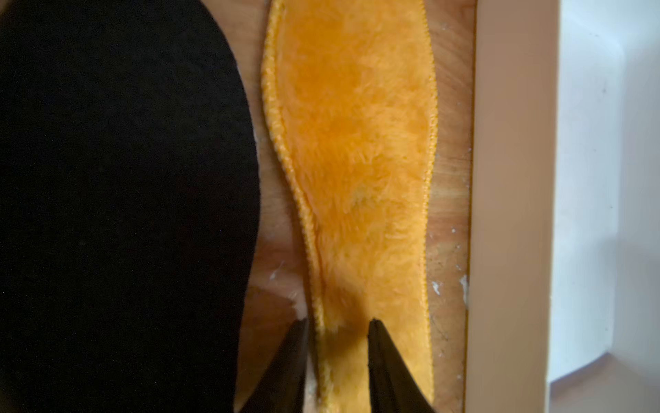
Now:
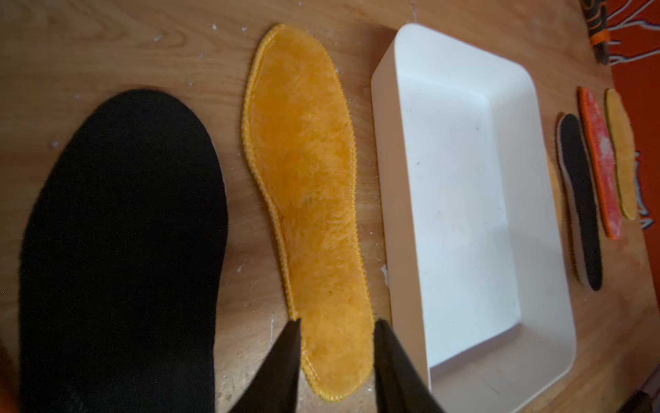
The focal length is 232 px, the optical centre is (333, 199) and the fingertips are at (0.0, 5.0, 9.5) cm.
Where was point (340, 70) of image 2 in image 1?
out of view
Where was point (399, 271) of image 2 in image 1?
[490, 284]
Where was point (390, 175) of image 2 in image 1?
[502, 149]
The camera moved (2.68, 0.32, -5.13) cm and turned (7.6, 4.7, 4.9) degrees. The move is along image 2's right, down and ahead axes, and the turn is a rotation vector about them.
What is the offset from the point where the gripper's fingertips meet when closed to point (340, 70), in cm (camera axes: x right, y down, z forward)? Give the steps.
Same point in image 1: out of view, so can't triangulate
Depth ≈ 18.4 cm
Right of the camera ≈ 0.6 cm
Down from the camera ≈ -9.6 cm
Offset = (right, down, depth) − fingertips = (0.6, -9.6, 18.4) − (0.0, 5.0, 9.5) = (0.6, -14.6, 8.9) cm
Between the fingers? no
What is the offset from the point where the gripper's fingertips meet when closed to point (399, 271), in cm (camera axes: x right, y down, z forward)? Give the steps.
Same point in image 1: (490, 284)
Lens distortion: small
Corrected for the turn = (490, 284) rotated by (-7.6, -4.7, -4.9) degrees = (479, 302)
Shift in x = 479 − 399 = 80 px
Pixels from centre = 479 − 333 = 146 px
Depth = (focal length × move right − pixels from centre × move ahead) / shift = (232 × 2.68 − 146 × (-5.13)) / 80 = (621.76 − (-748.98)) / 80 = 1370.74 / 80 = 17.1 cm
Right of the camera ≈ 4.9 cm
Down from the camera ≈ 5.0 cm
Offset = (right, down, depth) − fingertips = (4.9, 5.0, 17.1) − (0.0, 5.0, 9.5) = (4.9, 0.0, 7.6) cm
Between the fingers? no
